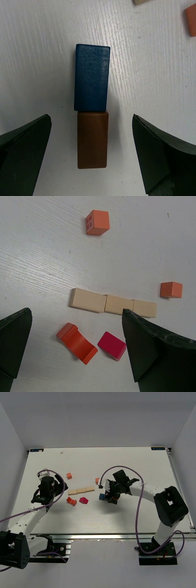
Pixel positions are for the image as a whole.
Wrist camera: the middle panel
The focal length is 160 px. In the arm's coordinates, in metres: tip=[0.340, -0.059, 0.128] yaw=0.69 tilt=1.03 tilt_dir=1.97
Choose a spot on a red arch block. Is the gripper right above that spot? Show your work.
Red arch block: pixel (77, 343)
Where the gripper would land: (47, 310)
Gap right in the picture: about 0.047 m
Gap up in the picture: about -0.053 m
Picture right, in the arm's axes = (cos(yaw), sin(yaw)) = (cos(0.69), sin(0.69)) = (0.771, 0.637)
Picture up, in the arm's axes = (-sin(yaw), cos(yaw)) = (-0.637, 0.771)
Move = gap right * picture right + gap up * picture up = 0.047 * (0.771, 0.637) + (-0.053) * (-0.637, 0.771) = (0.070, -0.011) m
Target = tip + move = (0.340, -0.059) + (0.070, -0.011) = (0.410, -0.070) m
Length of the move = sqrt(0.070^2 + (-0.011)^2) = 0.071 m
Lined up (within 0.02 m)? 0.071 >= 0.02, so no
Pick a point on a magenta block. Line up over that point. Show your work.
Magenta block: pixel (112, 346)
Where the gripper would land: (47, 310)
Gap right in the picture: about 0.108 m
Gap up in the picture: about -0.062 m
Picture right, in the arm's axes = (cos(yaw), sin(yaw)) = (cos(0.69), sin(0.69)) = (0.771, 0.637)
Picture up, in the arm's axes = (-sin(yaw), cos(yaw)) = (-0.637, 0.771)
Move = gap right * picture right + gap up * picture up = 0.108 * (0.771, 0.637) + (-0.062) * (-0.637, 0.771) = (0.123, 0.021) m
Target = tip + move = (0.340, -0.059) + (0.123, 0.021) = (0.463, -0.038) m
Length of the move = sqrt(0.123^2 + 0.021^2) = 0.125 m
Already lined up (within 0.02 m)? 0.125 >= 0.02, so no
